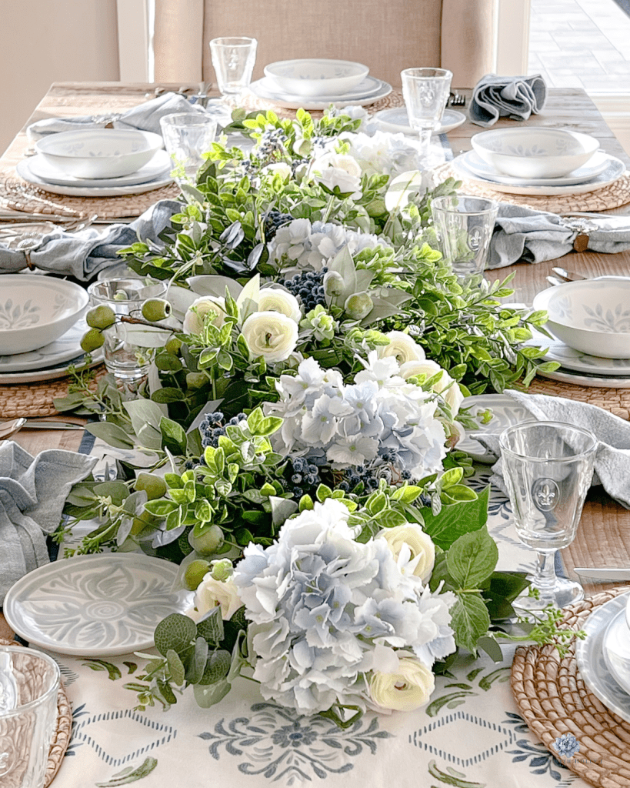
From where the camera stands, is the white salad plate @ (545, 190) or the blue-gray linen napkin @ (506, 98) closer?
The white salad plate.
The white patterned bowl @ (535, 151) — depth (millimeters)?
2713 mm.
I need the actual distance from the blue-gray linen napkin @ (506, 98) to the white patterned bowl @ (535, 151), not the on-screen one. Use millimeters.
239 mm.
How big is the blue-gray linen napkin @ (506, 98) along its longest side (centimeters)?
14.4 cm.
